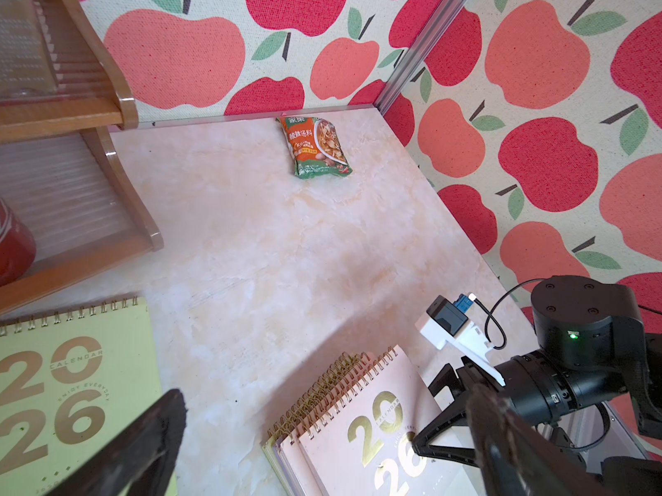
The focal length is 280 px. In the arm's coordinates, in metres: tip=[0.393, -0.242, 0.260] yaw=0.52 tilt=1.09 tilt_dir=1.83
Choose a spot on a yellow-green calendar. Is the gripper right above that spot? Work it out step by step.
Yellow-green calendar: pixel (41, 386)
Spot straight below the gripper: (215, 419)
Offset right in the image ≈ -0.148 m
Offset up in the image ≈ 0.020 m
Image right, in the arm's axes = (cos(yaw), sin(yaw)) = (cos(0.52), sin(0.52)) = (0.868, 0.497)
Image up, in the arm's axes = (-sin(yaw), cos(yaw)) = (-0.497, 0.868)
Move = offset right * image right + offset up * image up = -0.148 * (0.868, 0.497) + 0.020 * (-0.497, 0.868) = (-0.138, -0.056) m
New position = tip + move = (0.393, -0.242) + (-0.138, -0.056) = (0.255, -0.298) m
Distance to move = sqrt((-0.138)^2 + (-0.056)^2) = 0.149 m
Lined up (within 0.02 m)? 0.149 >= 0.02, so no
